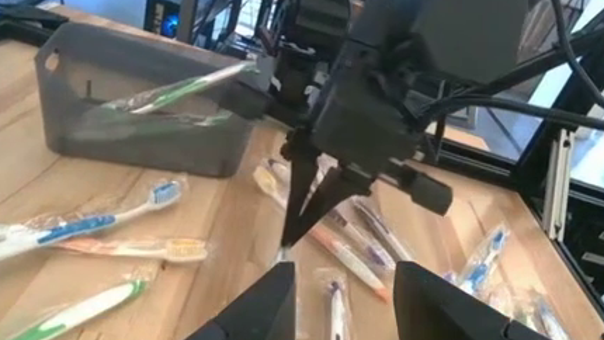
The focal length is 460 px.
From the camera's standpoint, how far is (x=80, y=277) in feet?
0.99

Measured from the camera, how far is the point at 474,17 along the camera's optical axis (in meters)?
0.24

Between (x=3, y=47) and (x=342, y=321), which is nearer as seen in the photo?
(x=342, y=321)

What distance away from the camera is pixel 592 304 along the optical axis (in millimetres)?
460

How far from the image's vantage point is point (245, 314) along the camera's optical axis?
0.07 metres

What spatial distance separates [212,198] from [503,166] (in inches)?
17.97

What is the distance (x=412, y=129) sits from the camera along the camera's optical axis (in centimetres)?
27.6

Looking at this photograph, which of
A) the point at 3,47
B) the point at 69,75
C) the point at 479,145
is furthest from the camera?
the point at 479,145

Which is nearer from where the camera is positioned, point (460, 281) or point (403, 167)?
point (403, 167)

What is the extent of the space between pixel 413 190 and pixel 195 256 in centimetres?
16.8

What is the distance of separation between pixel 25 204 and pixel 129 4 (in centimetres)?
347.1

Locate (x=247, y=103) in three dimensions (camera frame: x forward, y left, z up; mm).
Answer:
(314, 36, 45)

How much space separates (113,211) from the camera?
14.51 inches

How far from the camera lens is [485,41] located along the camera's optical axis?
24.6 centimetres

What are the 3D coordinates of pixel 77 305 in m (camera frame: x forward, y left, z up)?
(0.279, 0.139, -0.084)

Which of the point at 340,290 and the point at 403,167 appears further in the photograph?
the point at 340,290

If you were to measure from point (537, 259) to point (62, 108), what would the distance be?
51.1 cm

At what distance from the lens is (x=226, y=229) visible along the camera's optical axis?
0.39 metres

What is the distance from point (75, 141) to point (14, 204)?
86 mm

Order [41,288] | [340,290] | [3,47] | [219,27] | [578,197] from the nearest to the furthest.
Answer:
[41,288] < [340,290] < [3,47] < [578,197] < [219,27]

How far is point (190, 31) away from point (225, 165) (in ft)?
5.29

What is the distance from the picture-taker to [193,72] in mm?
506

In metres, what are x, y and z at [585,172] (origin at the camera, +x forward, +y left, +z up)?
(3.161, -2.003, -0.014)
